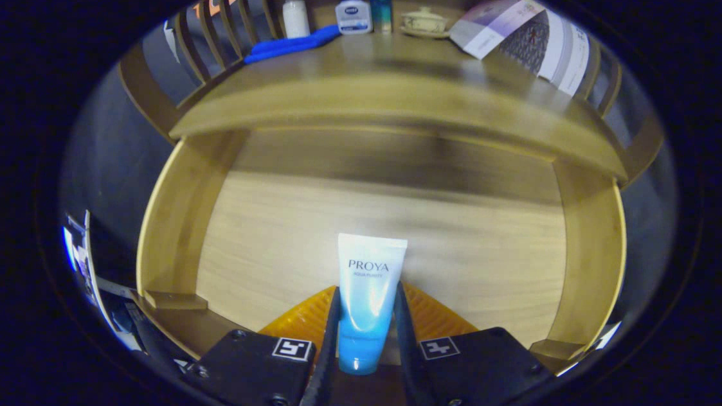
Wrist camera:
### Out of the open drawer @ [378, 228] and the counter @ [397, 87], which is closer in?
the counter

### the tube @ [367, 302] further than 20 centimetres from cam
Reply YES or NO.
NO

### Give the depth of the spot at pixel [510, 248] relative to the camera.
18 centimetres

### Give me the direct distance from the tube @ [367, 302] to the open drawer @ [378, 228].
10 centimetres

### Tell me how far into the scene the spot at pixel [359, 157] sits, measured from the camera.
25 centimetres

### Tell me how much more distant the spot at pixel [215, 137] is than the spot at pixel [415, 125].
10 centimetres

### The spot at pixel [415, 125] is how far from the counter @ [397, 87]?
4 centimetres

